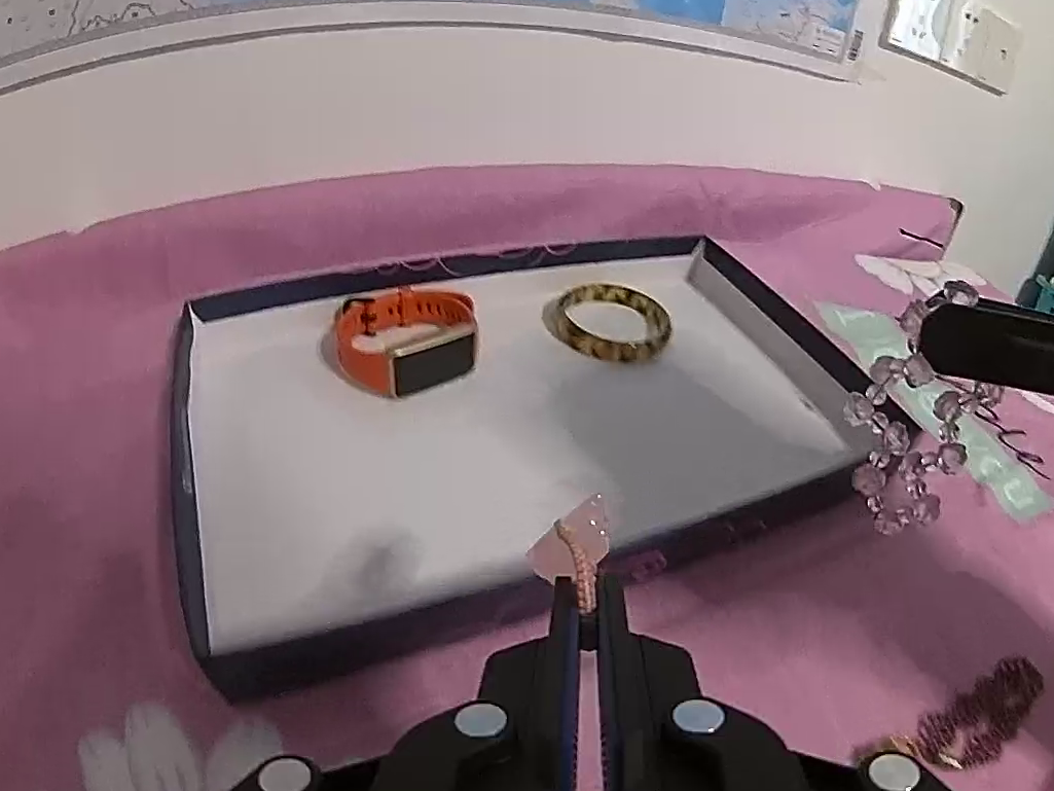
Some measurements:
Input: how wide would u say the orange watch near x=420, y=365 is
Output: 6.3 centimetres.
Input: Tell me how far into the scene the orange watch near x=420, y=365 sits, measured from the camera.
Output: 26.1 centimetres.
